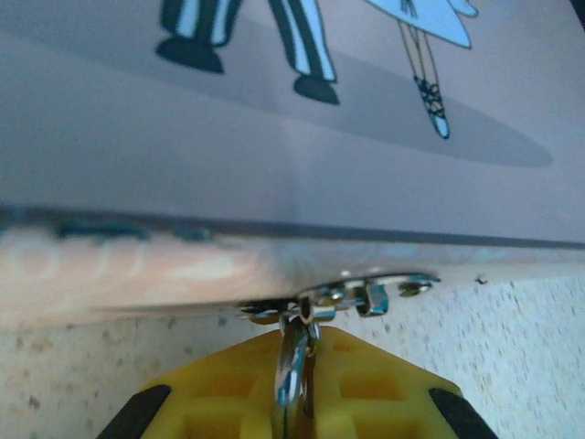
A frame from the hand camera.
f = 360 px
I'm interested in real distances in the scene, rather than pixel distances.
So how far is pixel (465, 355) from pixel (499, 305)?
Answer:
approximately 4.6 centimetres
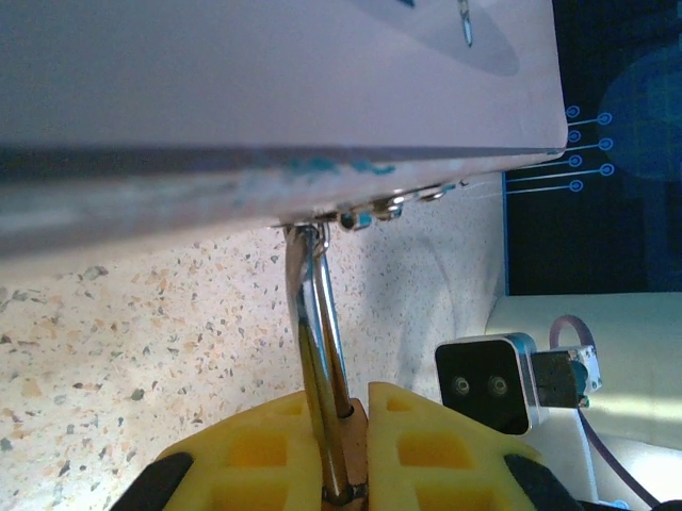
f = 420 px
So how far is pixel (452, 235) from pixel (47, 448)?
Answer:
approximately 33.2 centimetres
